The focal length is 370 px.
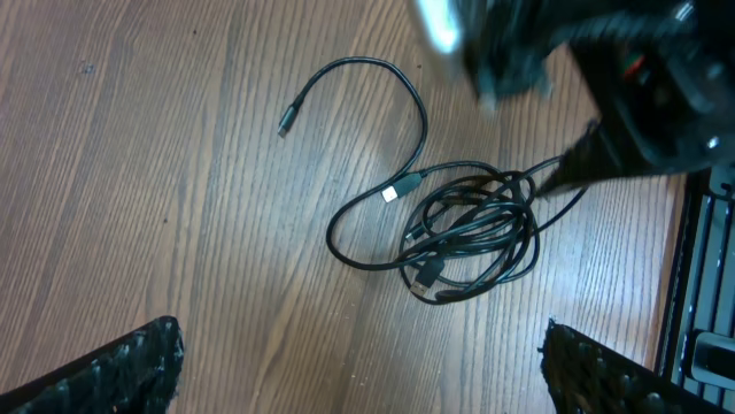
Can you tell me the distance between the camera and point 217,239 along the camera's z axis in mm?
346

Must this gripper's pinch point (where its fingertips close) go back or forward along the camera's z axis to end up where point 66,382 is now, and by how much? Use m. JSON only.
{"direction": "back", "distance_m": 0.034}

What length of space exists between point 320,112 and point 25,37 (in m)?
0.29

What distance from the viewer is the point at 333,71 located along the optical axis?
36.6cm

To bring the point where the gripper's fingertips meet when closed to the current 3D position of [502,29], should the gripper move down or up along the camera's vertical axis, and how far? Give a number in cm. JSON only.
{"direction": "up", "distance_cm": 8.4}

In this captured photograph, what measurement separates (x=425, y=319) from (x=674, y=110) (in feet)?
0.91

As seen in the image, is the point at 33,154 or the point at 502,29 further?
the point at 33,154

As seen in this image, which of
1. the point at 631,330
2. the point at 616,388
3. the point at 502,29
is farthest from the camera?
the point at 631,330

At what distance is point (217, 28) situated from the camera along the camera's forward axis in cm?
36.2

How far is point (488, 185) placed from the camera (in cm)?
36.5

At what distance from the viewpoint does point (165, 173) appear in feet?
1.14

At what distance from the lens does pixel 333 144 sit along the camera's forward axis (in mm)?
360

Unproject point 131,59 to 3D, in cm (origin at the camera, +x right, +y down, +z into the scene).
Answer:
(-22.7, -14.2, 35.5)

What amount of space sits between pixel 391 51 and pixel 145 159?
0.26 meters

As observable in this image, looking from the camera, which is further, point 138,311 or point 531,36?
point 138,311

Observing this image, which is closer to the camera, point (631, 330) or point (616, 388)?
point (616, 388)

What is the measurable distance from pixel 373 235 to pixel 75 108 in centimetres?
30.5

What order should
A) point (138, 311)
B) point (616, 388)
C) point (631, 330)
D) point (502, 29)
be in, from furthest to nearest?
point (631, 330), point (138, 311), point (502, 29), point (616, 388)

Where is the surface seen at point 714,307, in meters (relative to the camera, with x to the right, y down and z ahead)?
(0.327, 0.094, 0.350)

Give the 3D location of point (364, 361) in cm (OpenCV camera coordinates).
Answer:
(-0.4, 14.2, 34.5)

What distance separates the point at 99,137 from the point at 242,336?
0.753 ft

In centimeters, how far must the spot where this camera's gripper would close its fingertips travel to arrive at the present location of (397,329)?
26.8

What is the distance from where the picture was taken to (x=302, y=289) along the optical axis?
1.139 ft

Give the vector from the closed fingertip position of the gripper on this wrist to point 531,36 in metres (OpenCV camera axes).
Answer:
(0.047, -0.083, 0.011)

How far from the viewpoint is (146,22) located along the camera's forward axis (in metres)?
0.36

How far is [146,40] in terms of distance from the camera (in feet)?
1.17

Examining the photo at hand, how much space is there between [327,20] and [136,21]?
0.607ft
